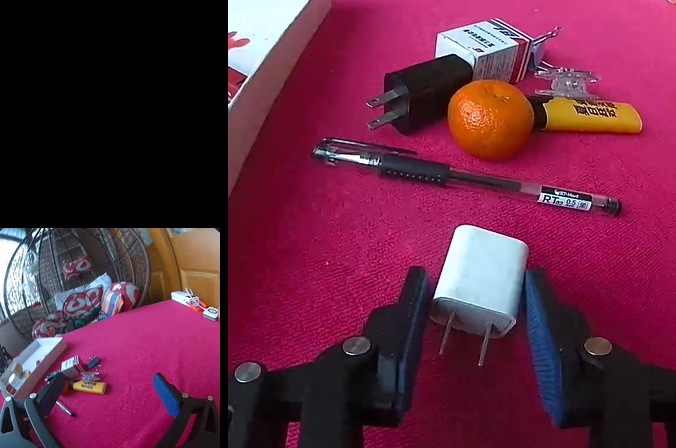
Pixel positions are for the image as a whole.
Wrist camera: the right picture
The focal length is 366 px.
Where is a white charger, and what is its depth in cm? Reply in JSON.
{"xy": [478, 278], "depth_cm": 11.5}
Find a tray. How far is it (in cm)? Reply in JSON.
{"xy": [264, 64], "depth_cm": 14.3}
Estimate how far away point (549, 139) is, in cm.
19.6
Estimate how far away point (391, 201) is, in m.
0.15
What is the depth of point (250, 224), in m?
0.13
